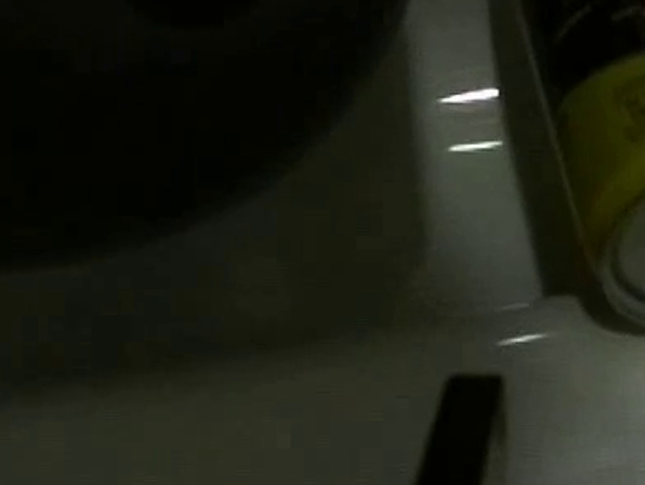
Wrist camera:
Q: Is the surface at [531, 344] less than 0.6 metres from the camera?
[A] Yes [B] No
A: [A]
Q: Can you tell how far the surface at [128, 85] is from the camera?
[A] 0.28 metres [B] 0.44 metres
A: [A]
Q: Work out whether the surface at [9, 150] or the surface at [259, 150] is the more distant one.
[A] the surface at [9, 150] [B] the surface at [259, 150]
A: [A]
